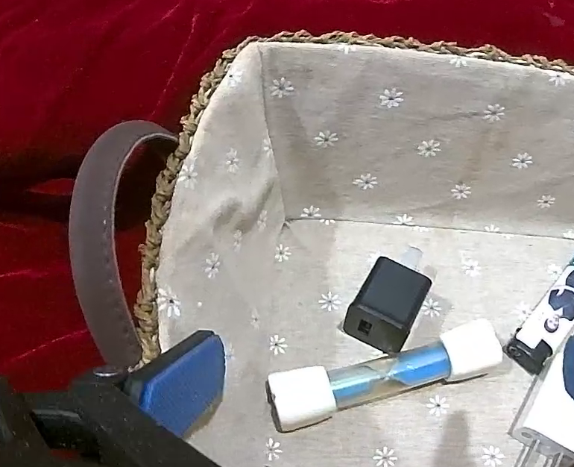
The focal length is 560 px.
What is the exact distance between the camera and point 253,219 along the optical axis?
0.736ft

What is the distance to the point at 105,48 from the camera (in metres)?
0.239

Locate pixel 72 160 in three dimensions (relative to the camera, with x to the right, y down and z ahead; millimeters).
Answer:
(-98, -31, 238)

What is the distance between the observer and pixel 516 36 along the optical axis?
236 millimetres

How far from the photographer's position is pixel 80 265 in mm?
134

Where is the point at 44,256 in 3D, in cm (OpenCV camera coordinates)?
(-11.2, 1.2, 24.0)

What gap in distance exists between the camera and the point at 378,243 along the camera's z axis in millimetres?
264

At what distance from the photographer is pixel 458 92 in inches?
8.51

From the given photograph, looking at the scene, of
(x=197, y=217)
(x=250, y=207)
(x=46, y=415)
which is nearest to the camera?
(x=46, y=415)

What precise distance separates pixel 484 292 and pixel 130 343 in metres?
0.174

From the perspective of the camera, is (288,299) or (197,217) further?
(288,299)

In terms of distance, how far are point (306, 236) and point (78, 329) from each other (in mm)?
114

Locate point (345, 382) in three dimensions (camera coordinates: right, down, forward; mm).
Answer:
(22, 58, 213)

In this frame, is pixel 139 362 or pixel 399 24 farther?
pixel 399 24

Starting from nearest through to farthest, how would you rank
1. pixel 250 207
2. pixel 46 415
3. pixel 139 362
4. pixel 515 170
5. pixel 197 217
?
pixel 46 415 → pixel 139 362 → pixel 197 217 → pixel 250 207 → pixel 515 170

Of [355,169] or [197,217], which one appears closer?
[197,217]

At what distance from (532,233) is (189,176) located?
0.181 meters

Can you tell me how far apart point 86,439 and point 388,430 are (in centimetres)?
15.5

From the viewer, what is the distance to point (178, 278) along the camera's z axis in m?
0.161

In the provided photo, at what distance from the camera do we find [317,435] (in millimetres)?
217

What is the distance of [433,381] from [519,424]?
0.136ft

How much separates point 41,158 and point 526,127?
0.219 metres

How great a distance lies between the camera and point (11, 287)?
233 millimetres
